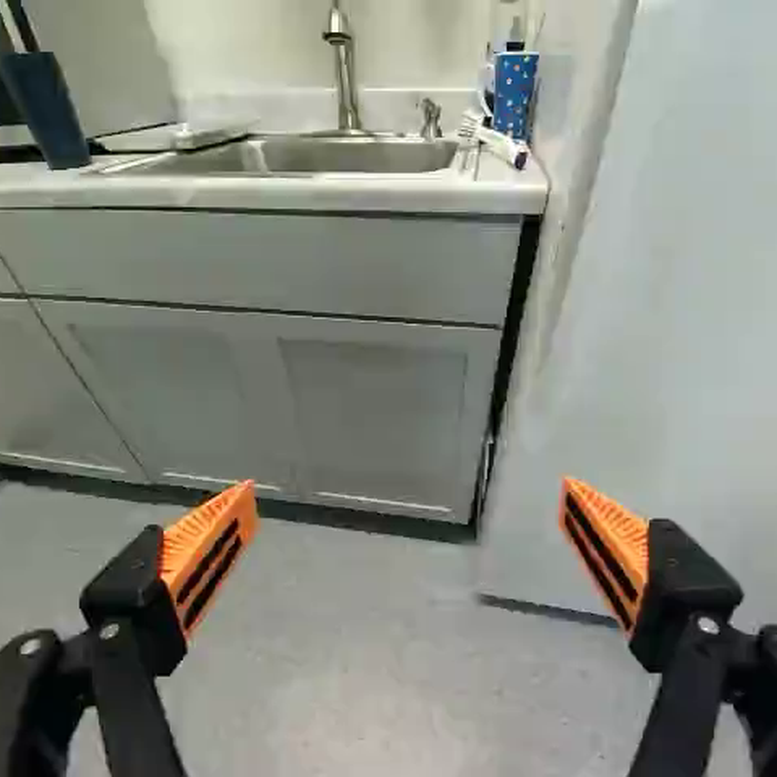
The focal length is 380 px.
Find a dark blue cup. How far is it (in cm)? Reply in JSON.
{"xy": [47, 110], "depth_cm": 60.1}
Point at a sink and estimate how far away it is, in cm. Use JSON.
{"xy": [305, 157], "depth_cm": 89.9}
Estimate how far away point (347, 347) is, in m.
0.684
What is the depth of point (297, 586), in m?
0.884
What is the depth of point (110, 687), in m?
0.090
